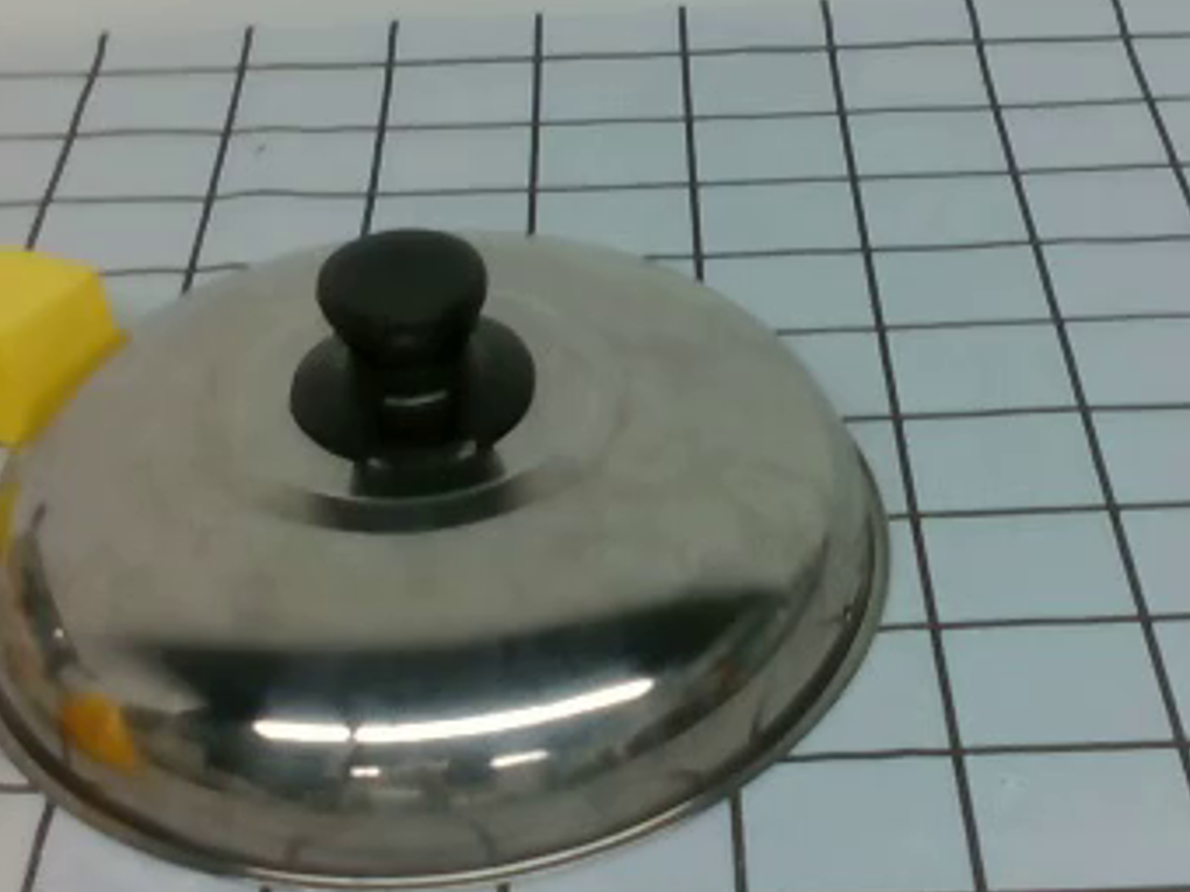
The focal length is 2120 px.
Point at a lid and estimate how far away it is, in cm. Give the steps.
Position in the image: (432, 582)
Endpoints: (425, 229), (425, 883)
Apparent span = 883 − 229 = 654 px
Actual span ≈ 14.4 cm
Depth = focal length × actual span ÷ apparent span = 2120 × 14.4 ÷ 654 = 46.7 cm
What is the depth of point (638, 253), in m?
0.606
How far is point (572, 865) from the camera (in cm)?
43.7
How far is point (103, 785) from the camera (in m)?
0.441
